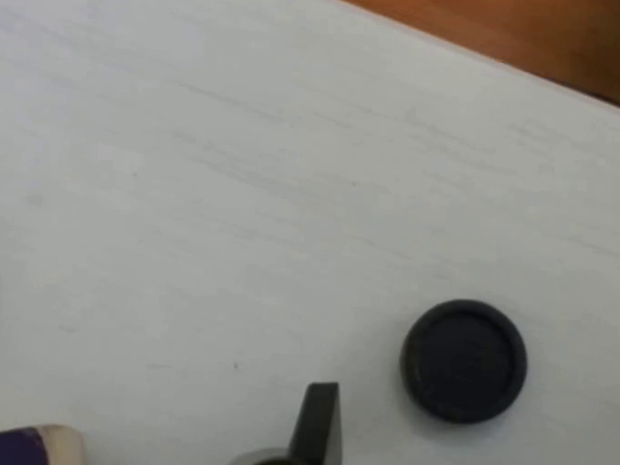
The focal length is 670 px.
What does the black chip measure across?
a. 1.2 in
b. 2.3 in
a.
